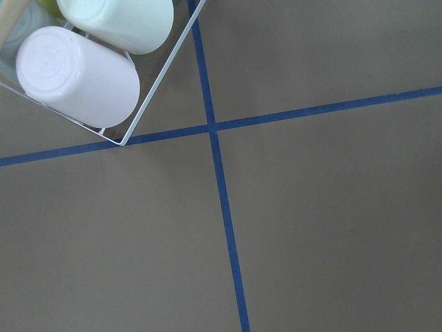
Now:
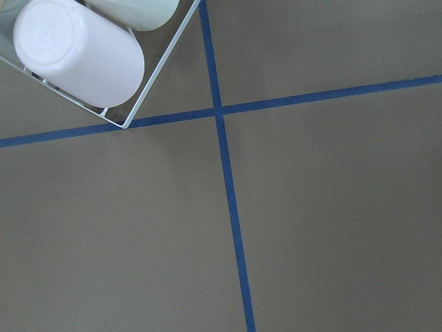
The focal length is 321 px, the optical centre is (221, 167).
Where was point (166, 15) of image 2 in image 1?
[161, 39]
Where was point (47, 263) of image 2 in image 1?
[49, 277]
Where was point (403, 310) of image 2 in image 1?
[396, 318]
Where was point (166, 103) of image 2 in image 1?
[162, 120]
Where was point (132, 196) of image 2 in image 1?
[130, 210]
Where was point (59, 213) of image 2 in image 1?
[60, 228]
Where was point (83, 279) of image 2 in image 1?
[83, 293]
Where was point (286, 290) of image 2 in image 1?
[281, 300]
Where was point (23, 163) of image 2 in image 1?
[25, 181]
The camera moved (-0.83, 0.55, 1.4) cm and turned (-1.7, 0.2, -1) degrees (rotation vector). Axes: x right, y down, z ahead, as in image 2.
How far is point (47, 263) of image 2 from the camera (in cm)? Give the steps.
Match in image 1: (49, 277)
Lens distortion: small
Corrected for the turn = (49, 277) rotated by (1.7, -0.2, 1) degrees = (47, 264)
Disparity in y = 264 − 263 = 1 px, too small to triangulate
Depth by eye ≈ 37.3 cm
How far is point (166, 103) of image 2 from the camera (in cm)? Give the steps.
Match in image 1: (162, 120)
Lens distortion: small
Corrected for the turn = (162, 120) rotated by (1.7, -0.2, 1) degrees = (161, 109)
Disparity in y = 109 − 103 = 6 px, too small to triangulate
Depth by eye ≈ 38.1 cm
